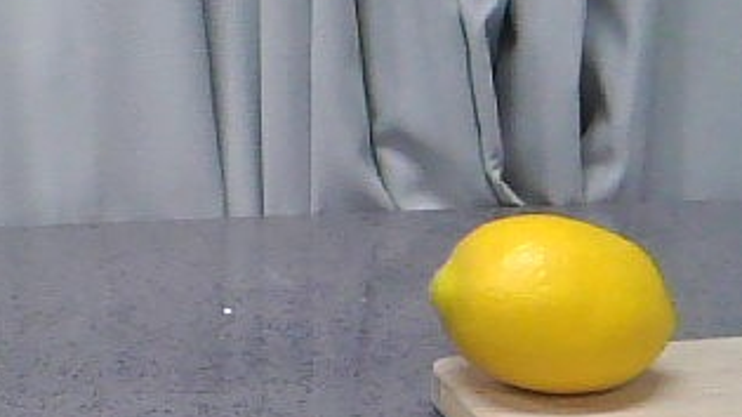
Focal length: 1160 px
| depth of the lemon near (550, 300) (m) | 0.397 |
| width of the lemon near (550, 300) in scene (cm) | 8.3 |
